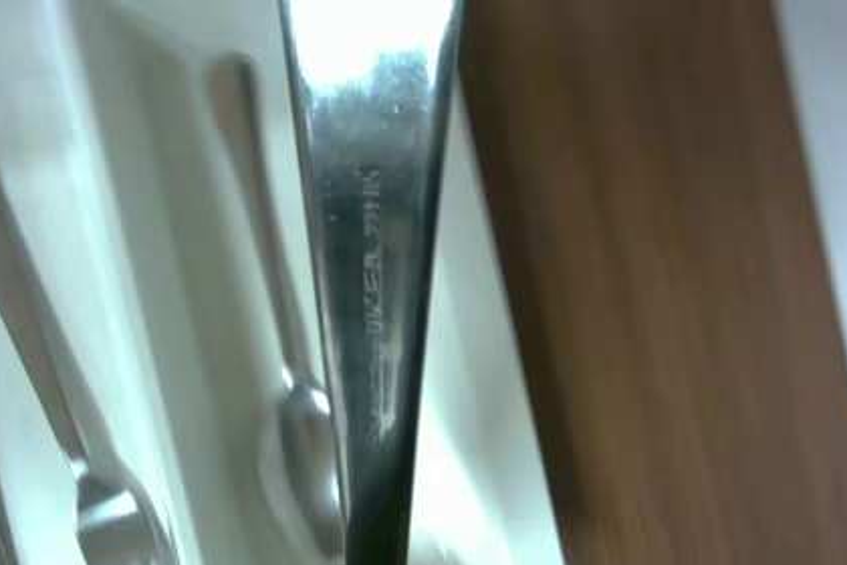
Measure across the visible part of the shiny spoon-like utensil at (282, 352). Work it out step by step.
Actual size ≈ 19.2 cm
Edge pixels: (245, 59), (308, 550)
Apparent size = √((308 − 245)² + (550 − 59)²) = 495 px
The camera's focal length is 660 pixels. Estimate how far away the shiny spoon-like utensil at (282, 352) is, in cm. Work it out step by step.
Distance from the camera = focal length × actual size ÷ apparent size = 660 × 19.2 ÷ 495 = 25.6 cm
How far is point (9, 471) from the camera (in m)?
0.24
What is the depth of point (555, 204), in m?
0.29
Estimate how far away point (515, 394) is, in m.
0.23
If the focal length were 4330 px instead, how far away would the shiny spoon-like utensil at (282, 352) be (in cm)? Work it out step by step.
Distance from the camera = focal length × actual size ÷ apparent size = 4330 × 19.2 ÷ 495 = 168.0 cm
